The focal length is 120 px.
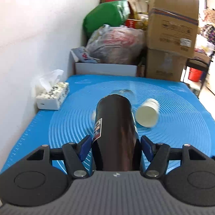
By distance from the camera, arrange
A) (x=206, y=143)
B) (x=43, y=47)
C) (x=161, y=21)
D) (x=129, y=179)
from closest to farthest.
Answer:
(x=129, y=179) < (x=206, y=143) < (x=43, y=47) < (x=161, y=21)

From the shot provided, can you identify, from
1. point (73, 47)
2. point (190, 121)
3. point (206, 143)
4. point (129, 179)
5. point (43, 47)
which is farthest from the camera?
point (73, 47)

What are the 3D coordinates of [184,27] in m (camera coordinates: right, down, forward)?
(0.385, -0.413, 0.439)

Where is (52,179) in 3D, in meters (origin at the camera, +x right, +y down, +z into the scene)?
(-0.030, 0.037, 0.052)

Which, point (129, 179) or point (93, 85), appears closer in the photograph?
point (129, 179)

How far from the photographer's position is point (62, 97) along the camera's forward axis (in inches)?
17.64

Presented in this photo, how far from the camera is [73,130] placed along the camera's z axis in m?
0.342

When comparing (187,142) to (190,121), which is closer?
(187,142)

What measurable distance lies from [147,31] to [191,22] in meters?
0.273

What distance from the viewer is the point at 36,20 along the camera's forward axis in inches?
12.06

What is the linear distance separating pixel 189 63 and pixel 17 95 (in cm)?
92.5

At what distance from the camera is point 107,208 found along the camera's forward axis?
0.122 feet

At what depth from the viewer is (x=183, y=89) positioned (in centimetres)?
57.8

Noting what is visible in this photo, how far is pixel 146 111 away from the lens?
1.090 feet

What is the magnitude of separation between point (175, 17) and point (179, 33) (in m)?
0.085

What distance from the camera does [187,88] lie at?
59.4 cm

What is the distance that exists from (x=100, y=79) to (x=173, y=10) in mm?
548

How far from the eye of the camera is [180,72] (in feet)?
2.174

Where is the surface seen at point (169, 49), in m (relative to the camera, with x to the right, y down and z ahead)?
(0.319, -0.306, 0.538)

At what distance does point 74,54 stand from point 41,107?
1.370 feet

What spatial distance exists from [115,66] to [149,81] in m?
0.205

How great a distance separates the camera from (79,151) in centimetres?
9.8

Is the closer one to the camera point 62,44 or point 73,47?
point 62,44
